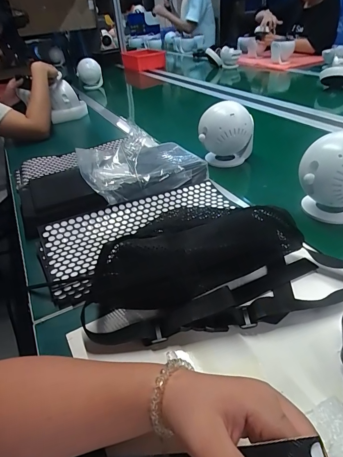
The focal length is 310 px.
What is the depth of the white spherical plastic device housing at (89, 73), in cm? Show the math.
Endpoints: (89, 57), (89, 90)
Actual size ≈ 16.9 cm
Size in the image = 90 - 57 = 33 px
Distance = focal length × actual size / size in the image = 310 × 16.9 / 33 = 158.8 cm
